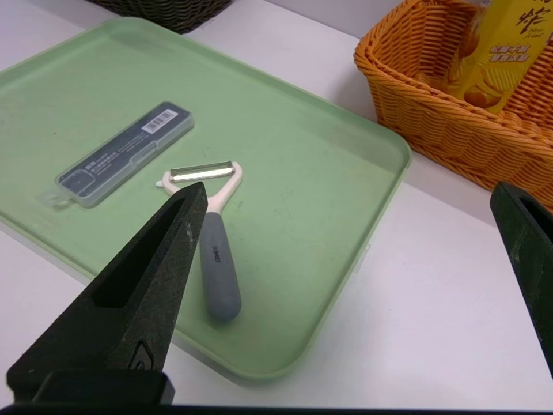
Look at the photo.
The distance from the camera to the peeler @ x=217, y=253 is 264 mm.
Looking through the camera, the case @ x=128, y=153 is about 325 mm away.
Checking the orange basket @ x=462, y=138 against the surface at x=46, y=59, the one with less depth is the orange basket @ x=462, y=138.
